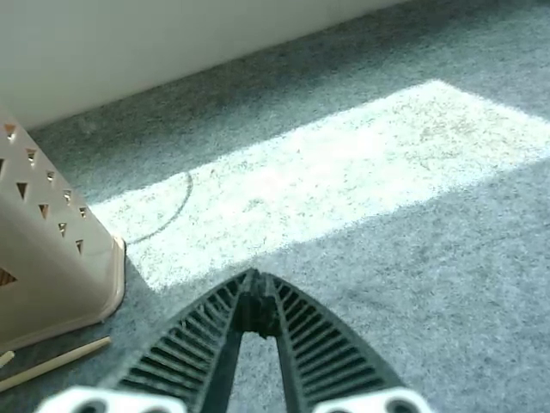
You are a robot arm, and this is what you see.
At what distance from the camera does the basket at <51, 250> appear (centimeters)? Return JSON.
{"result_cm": 19.9}
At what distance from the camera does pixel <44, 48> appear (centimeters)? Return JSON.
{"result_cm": 36.3}
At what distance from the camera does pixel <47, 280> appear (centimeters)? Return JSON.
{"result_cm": 20.7}
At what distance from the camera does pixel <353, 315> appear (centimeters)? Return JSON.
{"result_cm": 21.6}
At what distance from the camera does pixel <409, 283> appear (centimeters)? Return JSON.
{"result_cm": 22.3}
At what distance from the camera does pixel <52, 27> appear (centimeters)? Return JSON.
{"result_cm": 35.4}
